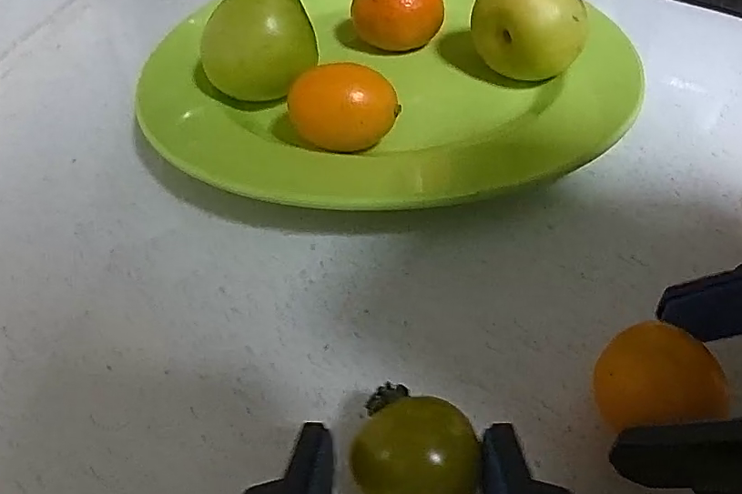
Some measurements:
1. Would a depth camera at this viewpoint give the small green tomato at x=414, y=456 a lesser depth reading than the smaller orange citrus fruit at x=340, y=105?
yes
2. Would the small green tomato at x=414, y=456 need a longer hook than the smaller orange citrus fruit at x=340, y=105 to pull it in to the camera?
no
